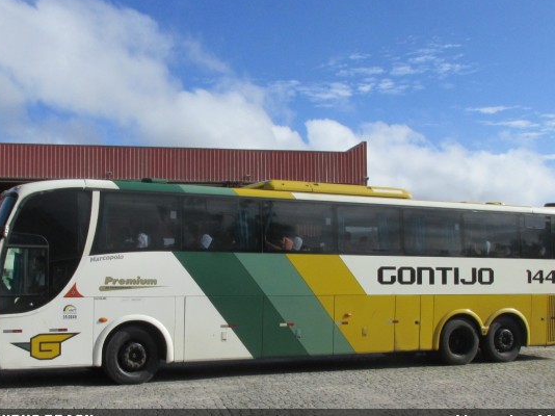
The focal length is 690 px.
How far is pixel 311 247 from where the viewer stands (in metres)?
12.3

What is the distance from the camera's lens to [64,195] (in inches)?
414

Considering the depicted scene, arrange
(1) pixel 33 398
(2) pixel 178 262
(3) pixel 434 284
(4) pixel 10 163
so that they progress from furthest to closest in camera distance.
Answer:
(4) pixel 10 163 > (3) pixel 434 284 > (2) pixel 178 262 > (1) pixel 33 398

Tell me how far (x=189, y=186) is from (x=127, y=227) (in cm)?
132

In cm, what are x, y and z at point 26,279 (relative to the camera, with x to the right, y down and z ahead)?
(-371, 105, 1015)

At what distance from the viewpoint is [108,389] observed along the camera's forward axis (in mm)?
10248

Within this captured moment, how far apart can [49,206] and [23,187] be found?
1.55ft

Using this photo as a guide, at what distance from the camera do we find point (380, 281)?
42.6 feet

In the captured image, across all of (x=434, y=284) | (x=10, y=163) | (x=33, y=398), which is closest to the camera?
(x=33, y=398)

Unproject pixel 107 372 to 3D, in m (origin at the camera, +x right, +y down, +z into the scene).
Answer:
(-2.60, 2.52, 10.55)

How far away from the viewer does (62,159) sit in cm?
2894

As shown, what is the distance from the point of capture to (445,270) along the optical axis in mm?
13588

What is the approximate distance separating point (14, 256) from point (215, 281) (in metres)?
3.20

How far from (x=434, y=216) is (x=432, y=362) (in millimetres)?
3015

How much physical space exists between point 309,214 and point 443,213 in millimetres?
2977

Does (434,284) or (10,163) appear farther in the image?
(10,163)

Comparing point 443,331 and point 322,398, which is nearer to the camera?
point 322,398

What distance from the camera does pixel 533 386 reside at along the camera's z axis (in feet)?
35.9

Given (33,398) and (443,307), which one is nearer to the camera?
(33,398)

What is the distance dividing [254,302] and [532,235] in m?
6.55

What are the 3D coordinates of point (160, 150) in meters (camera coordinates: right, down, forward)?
(-5.06, -2.50, 29.65)

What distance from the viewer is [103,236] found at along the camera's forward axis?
1064cm

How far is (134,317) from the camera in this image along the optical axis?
10.8m
